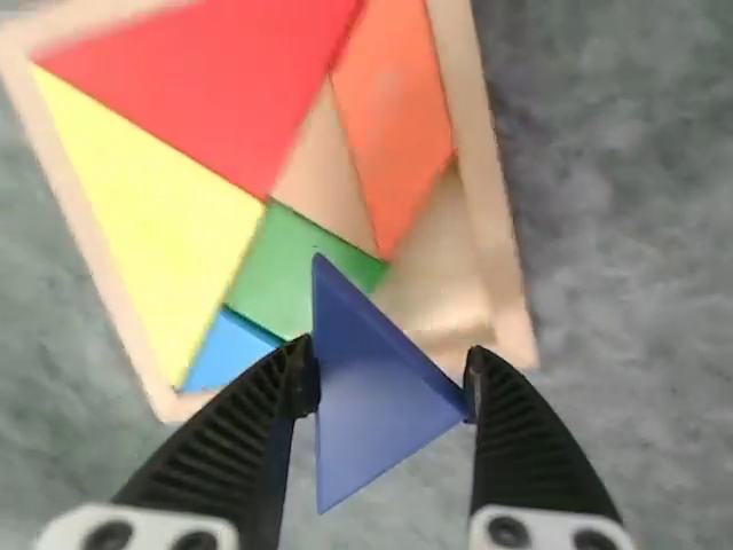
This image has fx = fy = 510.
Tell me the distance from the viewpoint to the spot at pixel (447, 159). around 13.0 centimetres
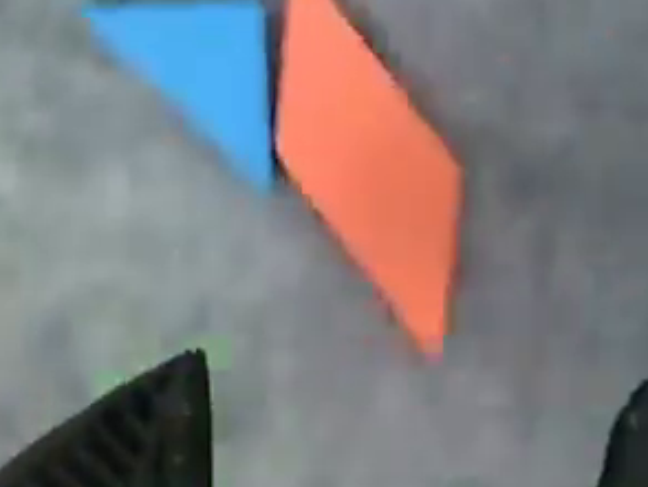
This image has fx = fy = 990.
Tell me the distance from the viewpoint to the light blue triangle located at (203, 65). around 18.1 centimetres
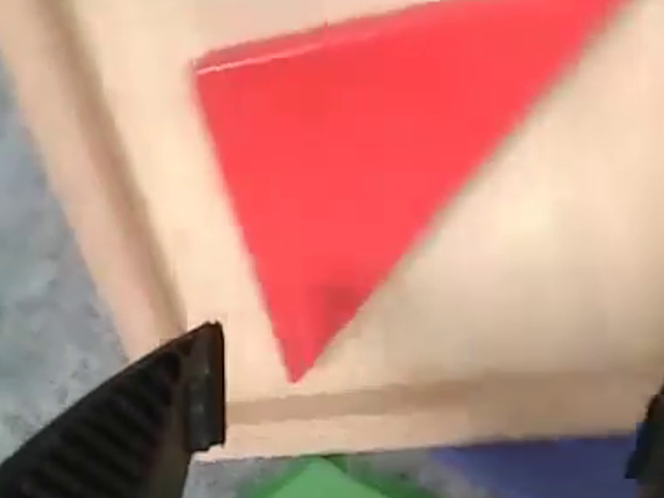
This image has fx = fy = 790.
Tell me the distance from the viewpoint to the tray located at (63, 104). around 14.2 centimetres
